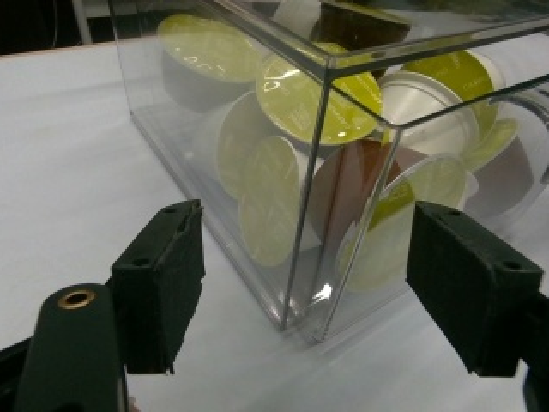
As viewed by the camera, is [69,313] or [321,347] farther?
[321,347]

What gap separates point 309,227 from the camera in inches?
3.77

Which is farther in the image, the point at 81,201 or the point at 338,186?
the point at 81,201

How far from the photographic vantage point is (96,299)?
2.52 inches

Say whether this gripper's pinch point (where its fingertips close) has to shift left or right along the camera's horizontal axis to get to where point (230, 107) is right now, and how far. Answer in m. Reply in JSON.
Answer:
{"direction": "left", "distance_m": 0.020}

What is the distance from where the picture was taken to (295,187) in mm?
87

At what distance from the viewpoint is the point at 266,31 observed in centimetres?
7.6

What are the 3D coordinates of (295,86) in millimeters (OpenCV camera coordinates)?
(4, -24, 75)

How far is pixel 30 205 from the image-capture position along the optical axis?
0.191 metres

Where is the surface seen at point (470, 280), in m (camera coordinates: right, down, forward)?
(0.037, 0.014, 0.071)

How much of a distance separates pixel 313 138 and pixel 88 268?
13.4 cm

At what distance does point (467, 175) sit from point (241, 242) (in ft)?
0.304

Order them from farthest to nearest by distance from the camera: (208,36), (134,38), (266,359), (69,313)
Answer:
1. (134,38)
2. (266,359)
3. (208,36)
4. (69,313)

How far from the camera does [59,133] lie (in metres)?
0.238

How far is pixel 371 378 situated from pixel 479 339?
0.085 m

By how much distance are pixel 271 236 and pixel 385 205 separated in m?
0.037

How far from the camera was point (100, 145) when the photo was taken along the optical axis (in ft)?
0.764

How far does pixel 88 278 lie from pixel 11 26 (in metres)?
1.569

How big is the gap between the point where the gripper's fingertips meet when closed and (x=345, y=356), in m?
0.067

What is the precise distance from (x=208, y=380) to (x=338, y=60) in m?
0.119

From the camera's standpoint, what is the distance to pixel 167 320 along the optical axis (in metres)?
0.071

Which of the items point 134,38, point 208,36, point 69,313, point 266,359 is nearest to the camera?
point 69,313

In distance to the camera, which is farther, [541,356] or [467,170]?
[467,170]

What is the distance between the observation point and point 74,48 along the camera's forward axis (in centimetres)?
33.0

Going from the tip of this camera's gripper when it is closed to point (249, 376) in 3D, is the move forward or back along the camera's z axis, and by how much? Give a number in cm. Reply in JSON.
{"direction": "forward", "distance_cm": 2.7}

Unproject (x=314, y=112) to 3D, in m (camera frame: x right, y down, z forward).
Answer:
(0.009, -0.021, 0.082)

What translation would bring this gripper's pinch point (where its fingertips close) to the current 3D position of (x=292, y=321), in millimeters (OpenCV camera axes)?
(-1, 39, 37)
